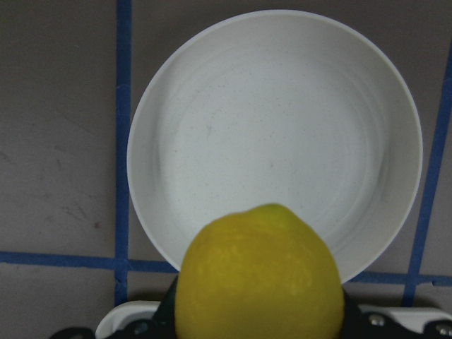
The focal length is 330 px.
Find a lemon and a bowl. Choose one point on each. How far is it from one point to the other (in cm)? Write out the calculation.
Lemon: at (259, 278), depth ≈ 11.3 cm
Bowl: at (278, 106), depth ≈ 25.6 cm
Difference in the image plane ≈ 9.2 cm
Depth difference = 25.6 − 11.3 = 14.3 cm
Total distance = √(difference in the image plane² + depth difference²) = √(9.2² + 14.3²) = 17.0 cm
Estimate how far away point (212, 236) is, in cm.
12.8
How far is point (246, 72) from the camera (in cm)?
25.0
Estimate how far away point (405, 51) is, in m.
0.26
